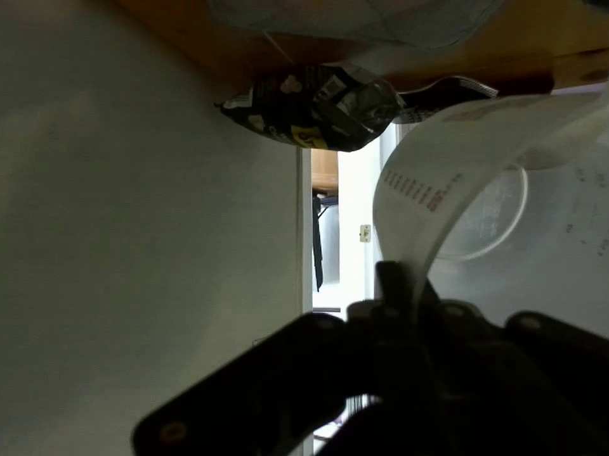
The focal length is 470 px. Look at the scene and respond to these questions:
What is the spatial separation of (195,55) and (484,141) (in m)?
0.362

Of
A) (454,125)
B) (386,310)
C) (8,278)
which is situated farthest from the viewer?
(8,278)

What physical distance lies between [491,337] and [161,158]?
398 millimetres

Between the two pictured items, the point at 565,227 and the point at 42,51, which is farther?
the point at 42,51

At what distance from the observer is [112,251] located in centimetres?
39.9

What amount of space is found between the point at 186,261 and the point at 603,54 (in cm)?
44.0

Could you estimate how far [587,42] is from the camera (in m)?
0.393

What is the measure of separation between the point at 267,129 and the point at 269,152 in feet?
0.471

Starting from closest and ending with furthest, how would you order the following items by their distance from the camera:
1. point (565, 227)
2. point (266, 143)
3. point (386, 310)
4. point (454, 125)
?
point (386, 310) < point (454, 125) < point (565, 227) < point (266, 143)

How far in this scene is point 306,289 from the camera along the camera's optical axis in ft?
2.383

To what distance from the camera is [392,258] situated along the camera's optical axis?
0.168 meters

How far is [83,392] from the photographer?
0.373m

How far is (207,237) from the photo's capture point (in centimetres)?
51.1

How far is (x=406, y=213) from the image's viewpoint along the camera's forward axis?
171mm

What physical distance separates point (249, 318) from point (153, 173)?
22.8 cm

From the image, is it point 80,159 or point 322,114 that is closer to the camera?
point 80,159

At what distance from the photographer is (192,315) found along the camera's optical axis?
0.488m

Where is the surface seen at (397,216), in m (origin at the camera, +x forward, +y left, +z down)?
(0.179, -0.036, -0.005)

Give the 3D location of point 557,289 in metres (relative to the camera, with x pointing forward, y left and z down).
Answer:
(0.217, -0.119, 0.029)

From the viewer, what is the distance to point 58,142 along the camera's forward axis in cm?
35.5

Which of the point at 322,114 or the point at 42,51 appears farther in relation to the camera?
the point at 322,114

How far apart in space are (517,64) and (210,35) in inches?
11.22

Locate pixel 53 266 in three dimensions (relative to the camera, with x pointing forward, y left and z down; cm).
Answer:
(35.2, 18.7, 2.9)
